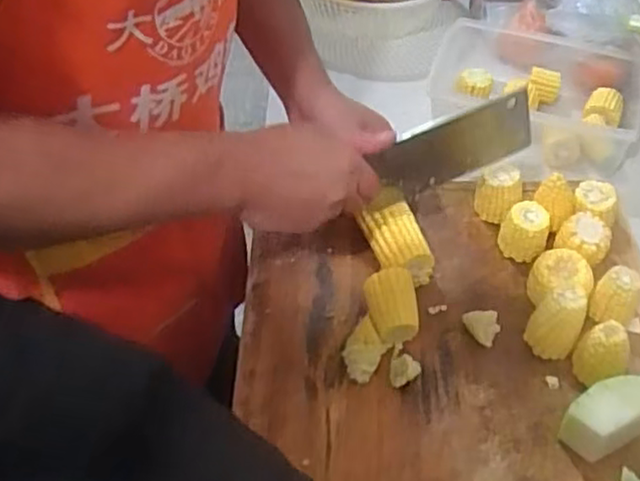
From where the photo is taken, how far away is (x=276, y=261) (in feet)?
2.653

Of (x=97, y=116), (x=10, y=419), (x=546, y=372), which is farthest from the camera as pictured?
(x=546, y=372)

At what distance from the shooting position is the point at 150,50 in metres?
0.552

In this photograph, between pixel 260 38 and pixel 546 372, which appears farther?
pixel 260 38

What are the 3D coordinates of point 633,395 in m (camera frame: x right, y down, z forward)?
(0.284, 0.141, 0.589)

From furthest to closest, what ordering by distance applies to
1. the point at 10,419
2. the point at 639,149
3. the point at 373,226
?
the point at 639,149
the point at 373,226
the point at 10,419

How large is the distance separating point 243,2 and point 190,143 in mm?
337

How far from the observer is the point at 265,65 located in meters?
0.827

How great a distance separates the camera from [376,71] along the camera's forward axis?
45.92 inches

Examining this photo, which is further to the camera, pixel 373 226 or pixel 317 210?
pixel 373 226

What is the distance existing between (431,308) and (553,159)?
31.1 centimetres

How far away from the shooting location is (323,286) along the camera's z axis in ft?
2.583

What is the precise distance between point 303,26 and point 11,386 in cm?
57.0

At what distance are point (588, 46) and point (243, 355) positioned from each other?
0.662 meters

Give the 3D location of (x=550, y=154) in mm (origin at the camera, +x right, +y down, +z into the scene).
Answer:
(319, -118, 888)

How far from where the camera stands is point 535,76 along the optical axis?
0.962m

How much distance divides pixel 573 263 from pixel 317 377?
0.966 feet

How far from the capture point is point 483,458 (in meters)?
0.630

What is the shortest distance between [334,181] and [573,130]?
42.0 centimetres

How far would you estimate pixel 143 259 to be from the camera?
750 mm

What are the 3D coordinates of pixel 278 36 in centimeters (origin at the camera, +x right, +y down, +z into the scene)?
(-4.8, -24.7, 81.2)

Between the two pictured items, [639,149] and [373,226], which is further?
[639,149]

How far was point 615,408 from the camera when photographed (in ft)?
1.917
